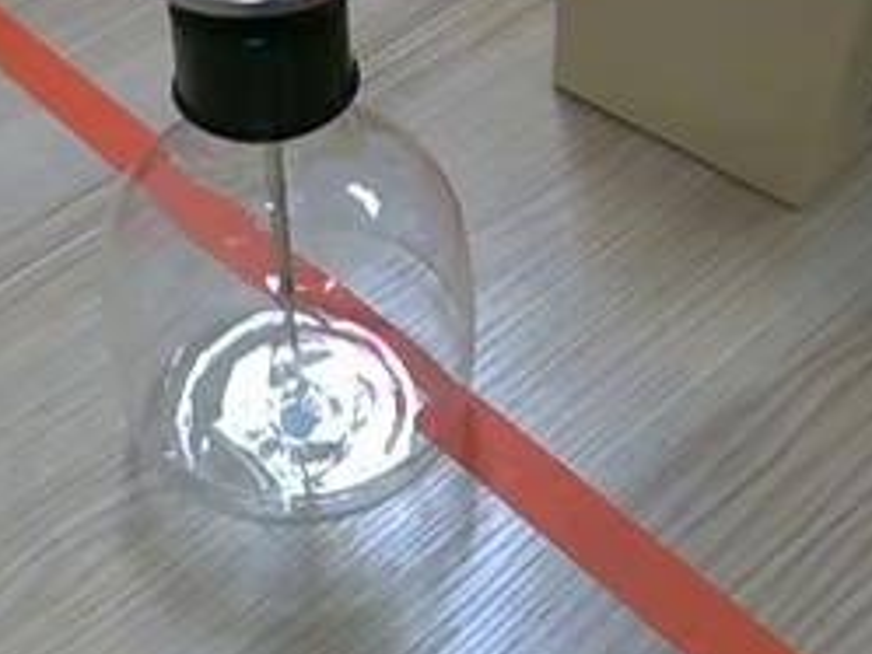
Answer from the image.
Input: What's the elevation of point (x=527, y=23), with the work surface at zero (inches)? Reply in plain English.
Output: Measured up from the work surface, point (x=527, y=23) is at 0.0 inches.
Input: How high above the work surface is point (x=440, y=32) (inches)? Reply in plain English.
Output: Relative to the work surface, the height of point (x=440, y=32) is 0.0 inches.
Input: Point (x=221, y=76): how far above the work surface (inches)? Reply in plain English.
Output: Relative to the work surface, the height of point (x=221, y=76) is 5.1 inches.
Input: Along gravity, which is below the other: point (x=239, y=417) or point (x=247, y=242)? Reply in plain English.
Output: The one that's lower is point (x=239, y=417).
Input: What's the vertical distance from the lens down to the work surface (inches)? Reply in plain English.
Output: The lens's height over the work surface is 12.0 inches.
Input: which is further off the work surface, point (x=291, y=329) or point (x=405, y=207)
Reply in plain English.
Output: Of point (x=291, y=329) and point (x=405, y=207), point (x=405, y=207) is higher.
